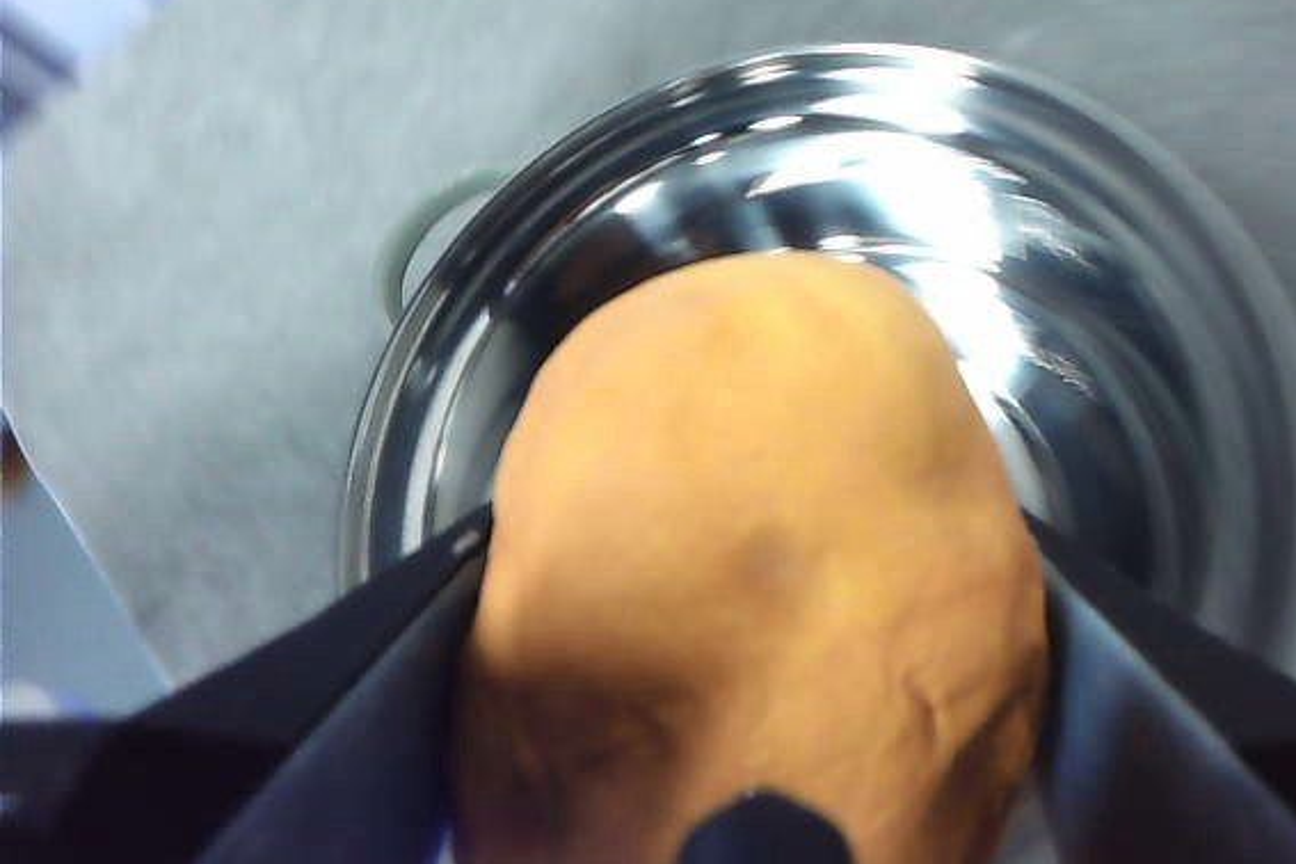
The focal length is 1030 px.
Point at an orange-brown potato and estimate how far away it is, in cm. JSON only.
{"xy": [764, 579], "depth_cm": 8.8}
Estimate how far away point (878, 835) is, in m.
0.083
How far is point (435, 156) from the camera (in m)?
0.512
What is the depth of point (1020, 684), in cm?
9.8
